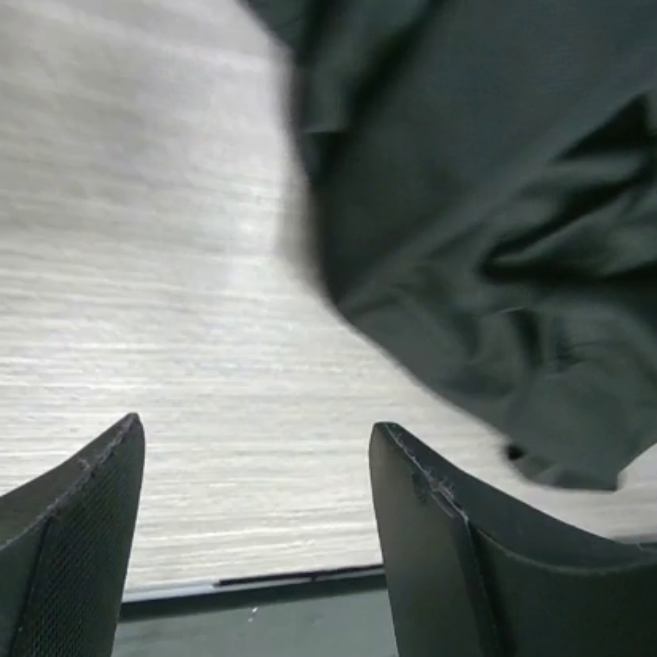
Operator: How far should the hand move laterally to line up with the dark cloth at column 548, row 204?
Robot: Around 11.5 centimeters to the right.
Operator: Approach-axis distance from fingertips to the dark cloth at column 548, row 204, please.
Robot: 12.5 centimeters ahead.
